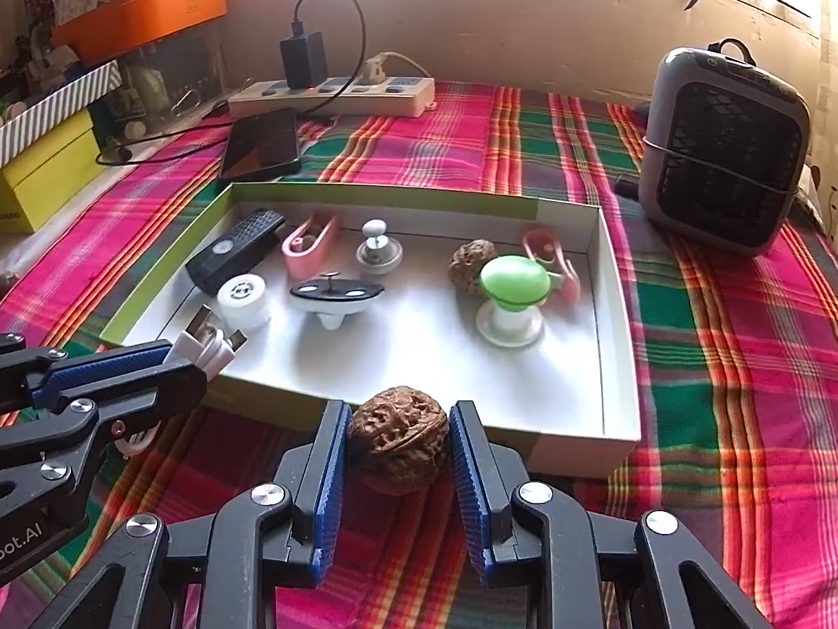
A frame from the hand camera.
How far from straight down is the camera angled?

~43 deg.

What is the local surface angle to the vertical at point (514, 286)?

~85 deg.

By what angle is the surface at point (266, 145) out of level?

~1 deg.

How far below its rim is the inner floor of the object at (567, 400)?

~3 centimetres.

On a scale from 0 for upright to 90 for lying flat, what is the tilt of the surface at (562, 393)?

~88 deg.

